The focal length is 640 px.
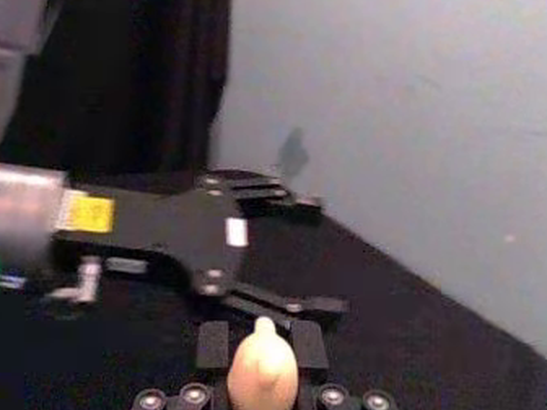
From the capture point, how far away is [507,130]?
54.0 centimetres

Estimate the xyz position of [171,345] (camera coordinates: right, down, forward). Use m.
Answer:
(-0.075, 0.102, 0.479)

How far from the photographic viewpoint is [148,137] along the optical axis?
3.330 ft

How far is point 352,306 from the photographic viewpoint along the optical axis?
0.56m

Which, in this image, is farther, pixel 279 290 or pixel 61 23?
pixel 61 23

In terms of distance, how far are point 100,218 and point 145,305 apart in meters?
0.21

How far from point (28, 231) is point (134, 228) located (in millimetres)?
53

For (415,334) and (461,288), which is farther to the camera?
(461,288)

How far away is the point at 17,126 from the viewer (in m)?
0.92

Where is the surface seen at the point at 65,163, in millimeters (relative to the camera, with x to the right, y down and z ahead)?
(-322, -65, 975)

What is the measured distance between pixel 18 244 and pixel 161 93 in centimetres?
69.7

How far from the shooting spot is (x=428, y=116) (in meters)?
0.62

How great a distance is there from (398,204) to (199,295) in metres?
0.39

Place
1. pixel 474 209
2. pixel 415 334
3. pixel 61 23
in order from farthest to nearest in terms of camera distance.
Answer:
pixel 61 23 > pixel 474 209 > pixel 415 334

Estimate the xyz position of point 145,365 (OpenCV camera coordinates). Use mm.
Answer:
(-89, 110, 452)

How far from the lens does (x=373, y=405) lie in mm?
137

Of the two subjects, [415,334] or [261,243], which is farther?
[261,243]

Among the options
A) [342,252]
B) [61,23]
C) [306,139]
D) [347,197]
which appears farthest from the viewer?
[61,23]

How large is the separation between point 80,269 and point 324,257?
1.194 feet

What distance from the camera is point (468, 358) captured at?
50.7 centimetres

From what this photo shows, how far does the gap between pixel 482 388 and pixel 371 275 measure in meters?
0.17

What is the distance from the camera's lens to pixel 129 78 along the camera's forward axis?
3.194ft

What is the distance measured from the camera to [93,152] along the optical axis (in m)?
0.99
